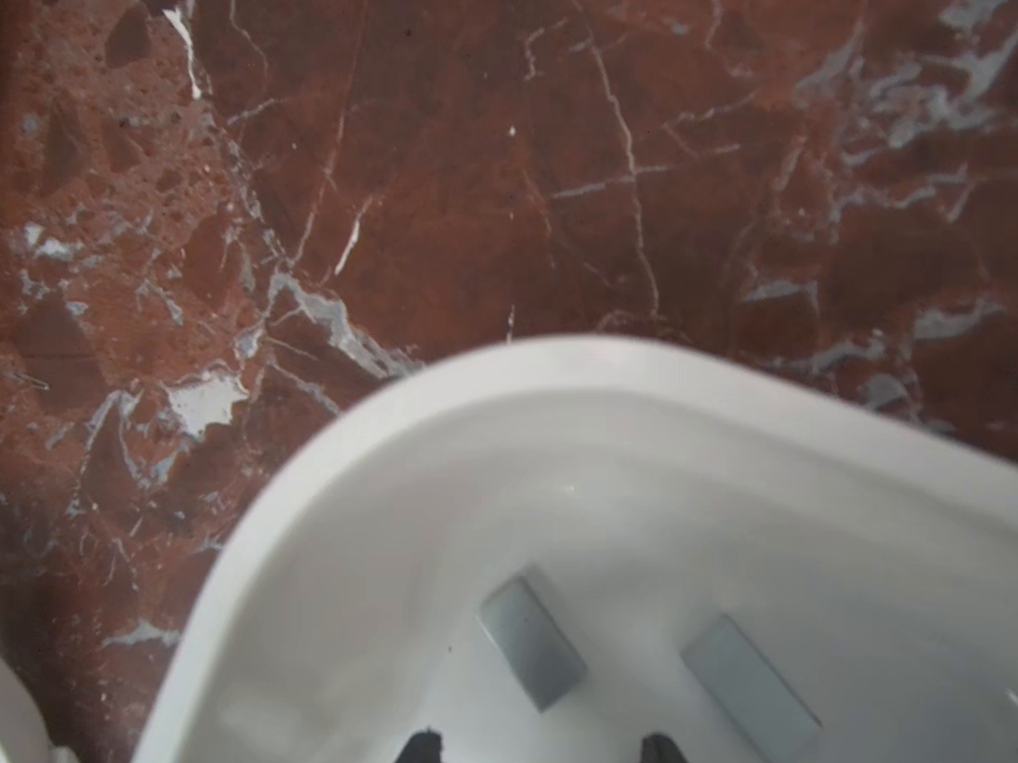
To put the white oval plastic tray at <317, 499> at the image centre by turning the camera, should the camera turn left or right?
Left
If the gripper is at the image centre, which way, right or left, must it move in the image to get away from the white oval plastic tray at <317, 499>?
Right
